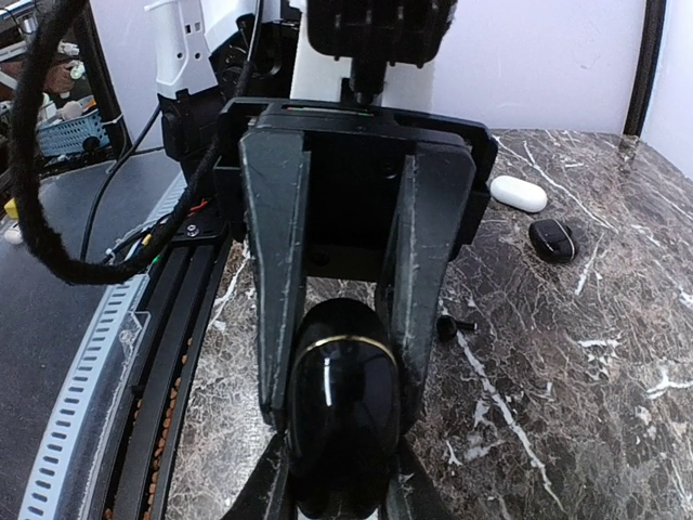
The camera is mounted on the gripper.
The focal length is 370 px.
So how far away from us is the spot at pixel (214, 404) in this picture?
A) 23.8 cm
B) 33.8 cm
A
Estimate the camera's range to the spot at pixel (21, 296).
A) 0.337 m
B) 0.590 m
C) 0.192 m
A
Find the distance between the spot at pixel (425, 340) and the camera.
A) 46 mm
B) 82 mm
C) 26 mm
B
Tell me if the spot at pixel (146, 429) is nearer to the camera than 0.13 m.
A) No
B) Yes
A
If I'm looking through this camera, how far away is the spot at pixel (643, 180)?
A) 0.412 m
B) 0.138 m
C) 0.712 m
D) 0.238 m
A
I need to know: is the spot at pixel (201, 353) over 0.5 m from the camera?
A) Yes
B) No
B
